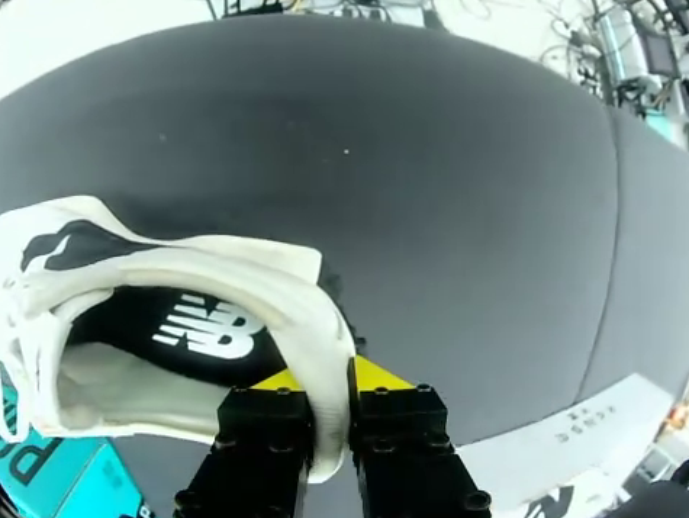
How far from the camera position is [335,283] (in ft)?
0.720

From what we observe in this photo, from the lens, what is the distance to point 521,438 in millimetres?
261

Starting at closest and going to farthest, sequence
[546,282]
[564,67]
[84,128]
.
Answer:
[84,128] → [546,282] → [564,67]

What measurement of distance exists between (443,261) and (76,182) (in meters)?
0.315

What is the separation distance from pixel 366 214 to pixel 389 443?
163 mm

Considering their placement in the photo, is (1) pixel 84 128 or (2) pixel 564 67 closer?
(1) pixel 84 128

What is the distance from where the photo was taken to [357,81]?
19.4 centimetres

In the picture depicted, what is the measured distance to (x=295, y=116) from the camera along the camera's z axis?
195 millimetres

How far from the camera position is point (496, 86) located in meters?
0.204

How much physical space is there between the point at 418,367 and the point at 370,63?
24.4cm

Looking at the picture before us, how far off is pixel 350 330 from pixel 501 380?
0.168 m

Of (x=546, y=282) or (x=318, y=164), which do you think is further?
(x=546, y=282)

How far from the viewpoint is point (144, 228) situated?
0.196m

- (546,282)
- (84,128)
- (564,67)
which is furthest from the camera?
(564,67)

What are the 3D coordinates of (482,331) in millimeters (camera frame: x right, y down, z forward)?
(120, 64, 243)

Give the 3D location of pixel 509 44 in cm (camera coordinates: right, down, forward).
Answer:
(70.4, -87.9, 90.4)

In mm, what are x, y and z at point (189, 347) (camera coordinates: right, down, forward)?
(-79, 46, 138)

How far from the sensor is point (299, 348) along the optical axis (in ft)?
0.333

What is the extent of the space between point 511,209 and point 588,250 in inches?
4.77

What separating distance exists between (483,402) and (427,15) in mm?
1207

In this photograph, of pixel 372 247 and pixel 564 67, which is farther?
pixel 564 67

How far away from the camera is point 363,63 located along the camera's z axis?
192mm

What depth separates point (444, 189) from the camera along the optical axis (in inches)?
8.48
